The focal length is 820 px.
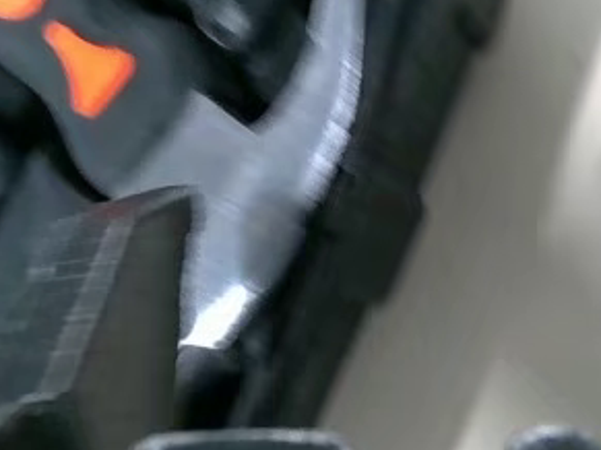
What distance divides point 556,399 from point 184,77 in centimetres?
8.0

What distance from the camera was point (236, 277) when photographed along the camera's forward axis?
0.120 meters

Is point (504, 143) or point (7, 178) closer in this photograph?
point (504, 143)

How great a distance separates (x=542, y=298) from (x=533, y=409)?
16mm

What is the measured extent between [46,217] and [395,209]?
6.4 cm

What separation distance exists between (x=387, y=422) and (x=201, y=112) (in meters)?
0.058

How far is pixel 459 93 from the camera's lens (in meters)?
0.133

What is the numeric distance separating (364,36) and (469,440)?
0.061 meters

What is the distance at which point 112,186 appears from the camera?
140 mm

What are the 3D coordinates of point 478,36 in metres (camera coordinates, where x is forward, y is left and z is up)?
(0.132, -0.029, 0.031)

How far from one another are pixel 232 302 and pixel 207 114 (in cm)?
3.3

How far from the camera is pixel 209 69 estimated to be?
14.2 centimetres

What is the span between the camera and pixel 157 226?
3.88 inches

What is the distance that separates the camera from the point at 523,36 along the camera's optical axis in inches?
5.26

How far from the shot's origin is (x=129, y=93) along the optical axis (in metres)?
0.145

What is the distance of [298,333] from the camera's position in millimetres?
116

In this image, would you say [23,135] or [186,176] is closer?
[186,176]

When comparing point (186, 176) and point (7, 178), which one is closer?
point (186, 176)

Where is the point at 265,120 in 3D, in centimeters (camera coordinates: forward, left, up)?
(13.3, 0.6, 1.7)

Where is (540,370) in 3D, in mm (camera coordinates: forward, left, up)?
(115, -34, -21)

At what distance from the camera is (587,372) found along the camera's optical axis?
0.111m
